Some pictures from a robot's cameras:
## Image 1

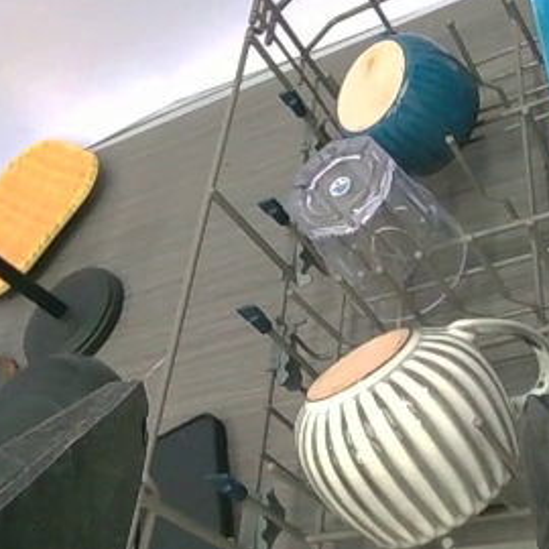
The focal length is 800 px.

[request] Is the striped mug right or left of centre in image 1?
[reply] right
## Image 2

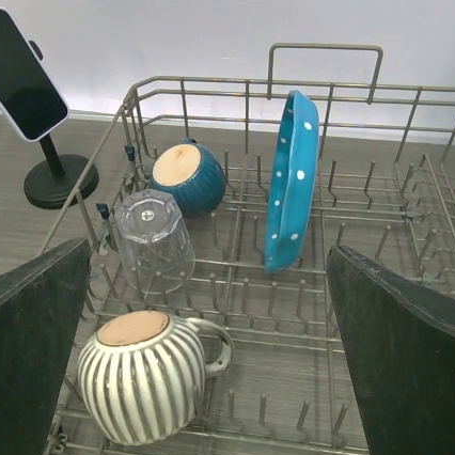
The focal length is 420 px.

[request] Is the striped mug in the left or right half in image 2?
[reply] left
